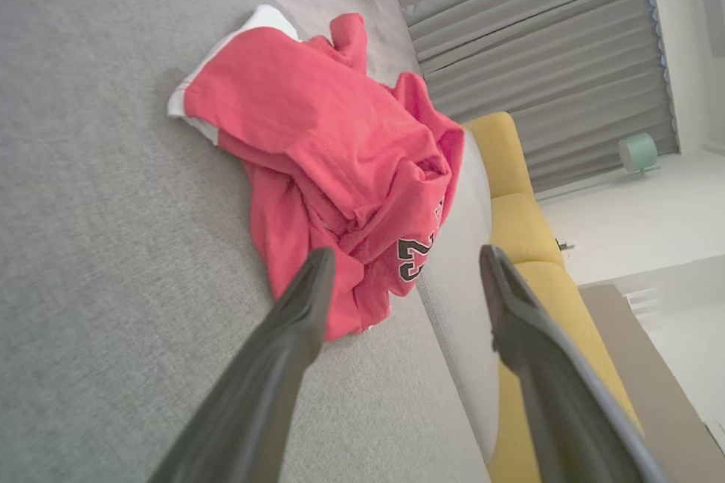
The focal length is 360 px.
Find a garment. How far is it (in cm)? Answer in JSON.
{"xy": [345, 143], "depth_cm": 20.1}
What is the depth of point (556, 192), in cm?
349.1
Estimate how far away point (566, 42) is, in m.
3.19
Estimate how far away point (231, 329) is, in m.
0.18
